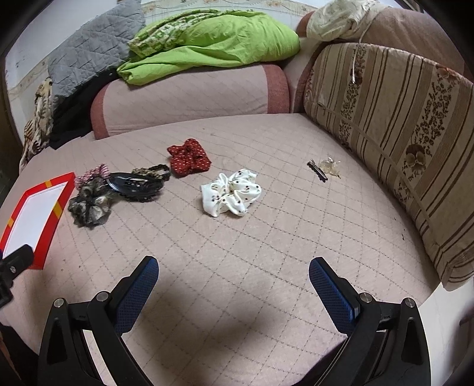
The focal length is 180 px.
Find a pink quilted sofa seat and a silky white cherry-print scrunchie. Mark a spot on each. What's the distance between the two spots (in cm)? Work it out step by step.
Pink quilted sofa seat: pixel (200, 93), depth ≈ 53.8 cm
Silky white cherry-print scrunchie: pixel (233, 193), depth ≈ 26.8 cm
Gap in the image plane ≈ 38.8 cm
Depth gap = 53.8 - 26.8 = 27.0 cm
Straight-line distance = sqrt(gap in the image plane^2 + depth gap^2) = sqrt(38.8^2 + 27.0^2) = 47.3 cm
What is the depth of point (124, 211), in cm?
28.2
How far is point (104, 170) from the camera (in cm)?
27.7
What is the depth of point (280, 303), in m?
0.18
